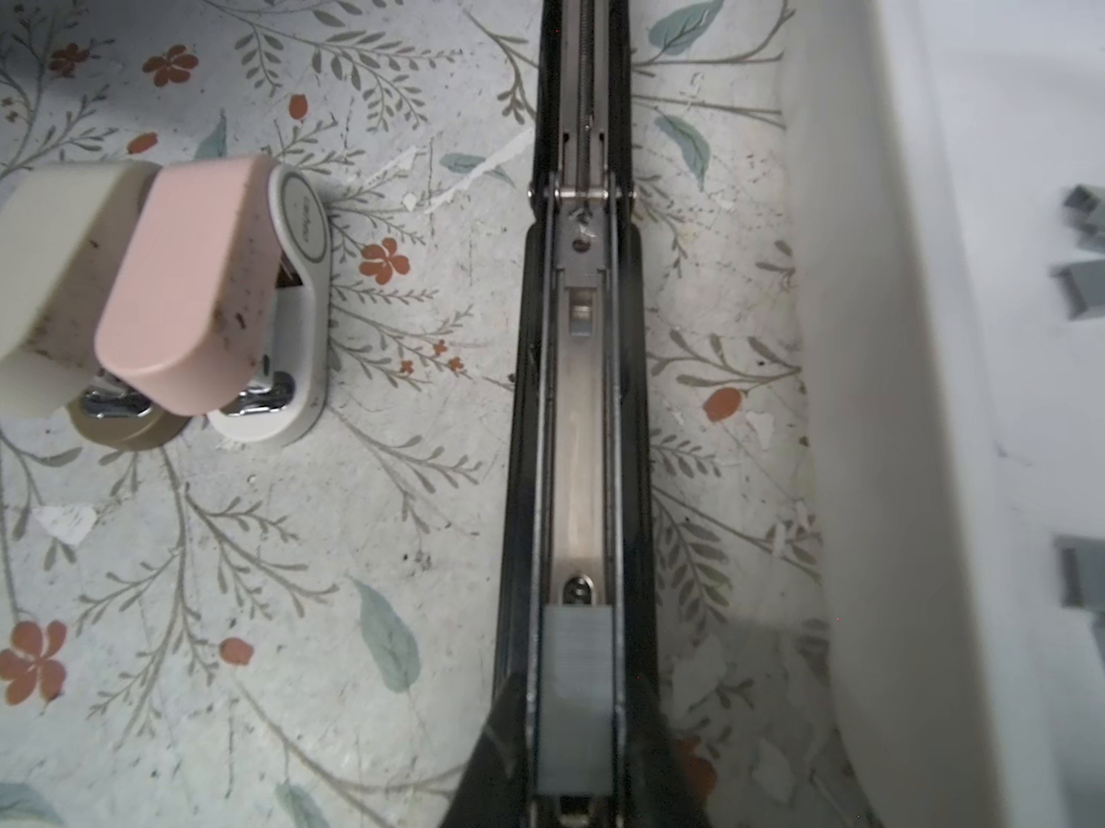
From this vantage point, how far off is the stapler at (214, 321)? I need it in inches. about 3.8in
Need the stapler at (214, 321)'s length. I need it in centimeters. about 6.2cm
